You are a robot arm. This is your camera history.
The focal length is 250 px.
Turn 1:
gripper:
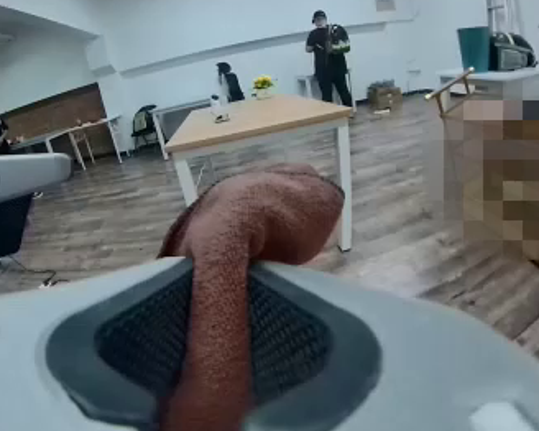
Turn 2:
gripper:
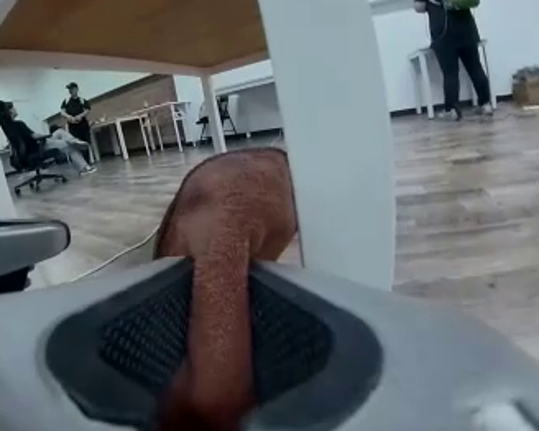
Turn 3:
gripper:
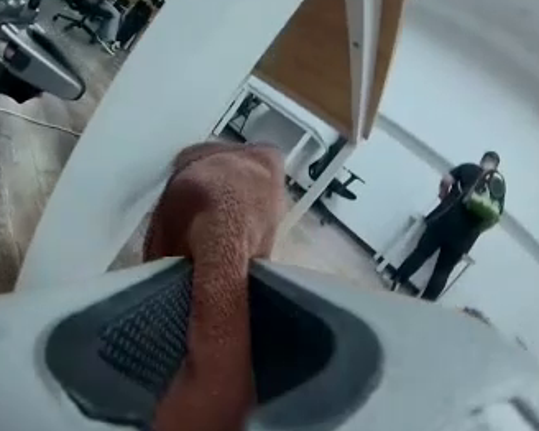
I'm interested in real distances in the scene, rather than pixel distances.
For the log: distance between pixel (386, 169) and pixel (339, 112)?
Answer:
7.9 ft
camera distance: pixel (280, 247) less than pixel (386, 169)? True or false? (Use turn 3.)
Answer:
True
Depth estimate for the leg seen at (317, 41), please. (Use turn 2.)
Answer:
0.3 ft
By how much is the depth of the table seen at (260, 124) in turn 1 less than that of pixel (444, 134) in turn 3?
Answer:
5.6 ft
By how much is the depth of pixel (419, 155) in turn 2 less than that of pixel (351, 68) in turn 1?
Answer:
8.1 ft
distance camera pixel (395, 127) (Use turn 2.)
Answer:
7.5 ft
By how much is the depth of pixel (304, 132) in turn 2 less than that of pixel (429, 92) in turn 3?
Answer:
8.3 ft
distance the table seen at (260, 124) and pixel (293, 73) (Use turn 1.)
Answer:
11.3 ft
